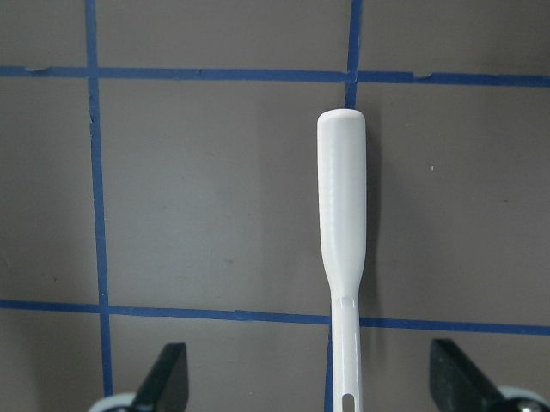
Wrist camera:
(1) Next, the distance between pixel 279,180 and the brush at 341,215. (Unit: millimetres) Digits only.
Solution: 81
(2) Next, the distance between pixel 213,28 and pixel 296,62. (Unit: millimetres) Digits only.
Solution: 80
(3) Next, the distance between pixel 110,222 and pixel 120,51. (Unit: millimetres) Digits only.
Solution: 166
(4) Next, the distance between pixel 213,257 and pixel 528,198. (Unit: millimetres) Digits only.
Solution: 309
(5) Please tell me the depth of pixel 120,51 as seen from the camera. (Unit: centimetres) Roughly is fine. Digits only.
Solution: 37
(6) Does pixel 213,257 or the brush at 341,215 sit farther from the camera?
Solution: pixel 213,257
